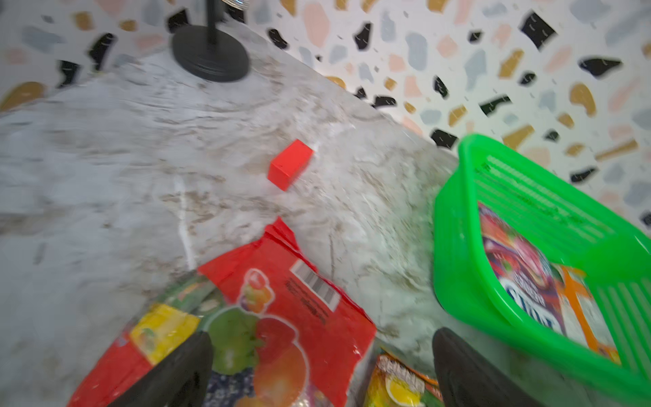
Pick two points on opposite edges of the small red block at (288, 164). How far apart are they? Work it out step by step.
Physical size ≈ 6.0 cm
Edges: (273, 182), (305, 145)
Size in the image = √((305 - 273)² + (182 - 145)²) = 49 px
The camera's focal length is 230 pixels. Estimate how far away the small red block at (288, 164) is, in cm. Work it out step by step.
Depth = focal length × physical size / size in the image = 230 × 6.0 / 49 = 28.2 cm
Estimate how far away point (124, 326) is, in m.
0.167
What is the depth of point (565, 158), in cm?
43.3
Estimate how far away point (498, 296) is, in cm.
18.4
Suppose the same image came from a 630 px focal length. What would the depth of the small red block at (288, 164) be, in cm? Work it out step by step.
Depth = focal length × physical size / size in the image = 630 × 6.0 / 49 = 77.1 cm
